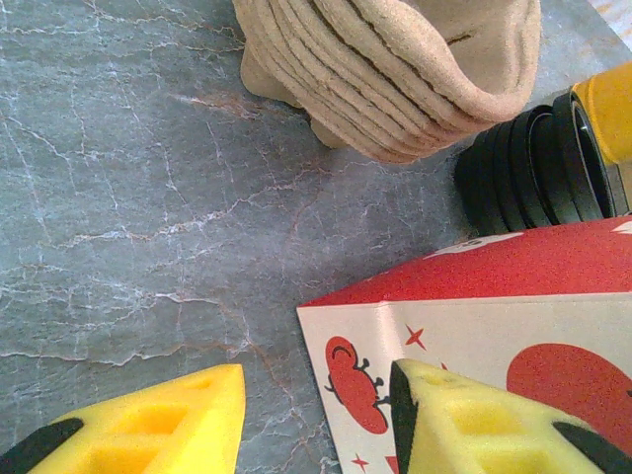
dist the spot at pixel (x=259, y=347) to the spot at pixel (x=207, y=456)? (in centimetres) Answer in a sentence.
The real-world distance between the spot at pixel (x=259, y=347) and the spot at pixel (x=207, y=456) is approximately 9.3 cm.
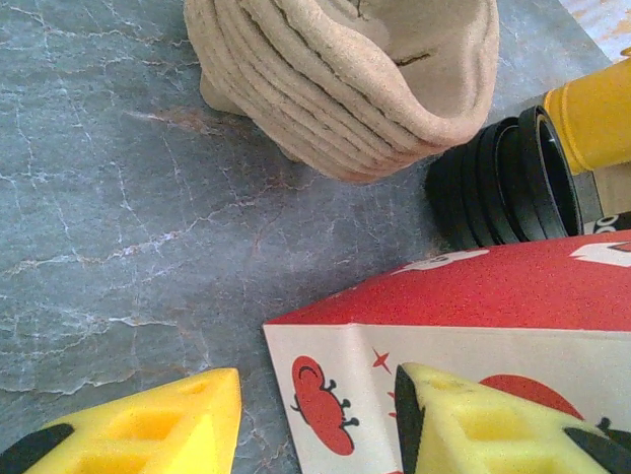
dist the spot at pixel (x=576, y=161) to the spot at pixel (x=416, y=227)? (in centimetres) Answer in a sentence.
The real-world distance between the spot at pixel (x=576, y=161) and the spot at pixel (x=416, y=227) is approximately 24.5 cm.
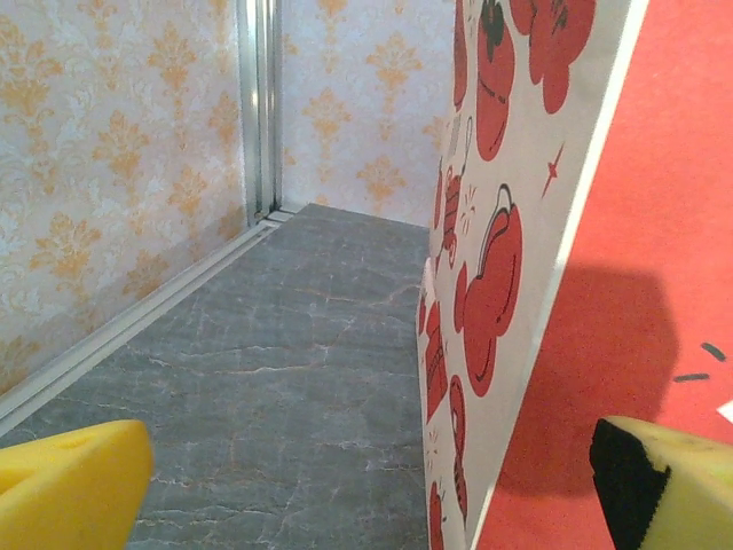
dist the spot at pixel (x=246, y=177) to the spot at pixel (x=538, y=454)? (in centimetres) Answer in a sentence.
The real-world distance between the spot at pixel (x=246, y=177) and the spot at pixel (x=538, y=454) is approximately 49.4 cm.
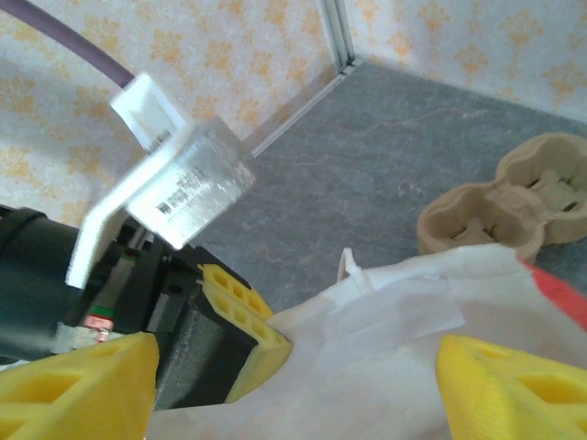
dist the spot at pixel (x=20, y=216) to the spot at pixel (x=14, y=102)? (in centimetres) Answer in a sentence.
The real-world distance between the spot at pixel (x=20, y=216) and the spot at pixel (x=14, y=102) is approximately 45.1 cm.
